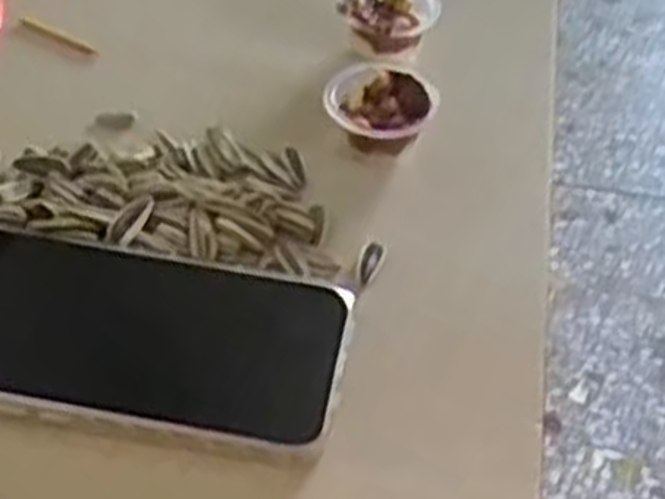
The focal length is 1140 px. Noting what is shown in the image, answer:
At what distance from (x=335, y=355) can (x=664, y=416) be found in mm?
913

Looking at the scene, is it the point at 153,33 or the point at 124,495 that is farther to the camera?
the point at 153,33

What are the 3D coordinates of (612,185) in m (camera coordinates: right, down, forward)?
(0.351, -0.080, 1.422)

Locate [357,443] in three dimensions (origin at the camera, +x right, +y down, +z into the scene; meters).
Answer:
(0.008, 0.063, 0.369)

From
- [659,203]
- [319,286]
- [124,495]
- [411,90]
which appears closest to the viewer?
[124,495]

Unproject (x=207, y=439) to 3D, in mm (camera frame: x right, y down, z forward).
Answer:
(-39, 60, 360)

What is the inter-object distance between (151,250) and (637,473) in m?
0.868

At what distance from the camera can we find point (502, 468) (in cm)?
36.8

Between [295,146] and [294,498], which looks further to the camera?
[295,146]

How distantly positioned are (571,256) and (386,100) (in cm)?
91.6

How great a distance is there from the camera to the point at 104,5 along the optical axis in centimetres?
50.8

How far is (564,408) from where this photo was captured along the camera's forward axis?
1.202 m

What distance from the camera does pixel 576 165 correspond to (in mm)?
1408

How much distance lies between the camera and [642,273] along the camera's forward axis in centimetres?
133.3

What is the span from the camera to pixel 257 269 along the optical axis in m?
0.411

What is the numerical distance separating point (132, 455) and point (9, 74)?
19.5 centimetres

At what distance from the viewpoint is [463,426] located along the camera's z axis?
379 millimetres

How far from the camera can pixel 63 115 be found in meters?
0.463

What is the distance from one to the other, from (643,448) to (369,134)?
0.846m

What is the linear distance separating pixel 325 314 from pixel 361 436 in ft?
0.157

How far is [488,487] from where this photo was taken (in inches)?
14.38

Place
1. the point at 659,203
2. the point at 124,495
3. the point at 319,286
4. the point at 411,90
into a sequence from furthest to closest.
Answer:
1. the point at 659,203
2. the point at 411,90
3. the point at 319,286
4. the point at 124,495
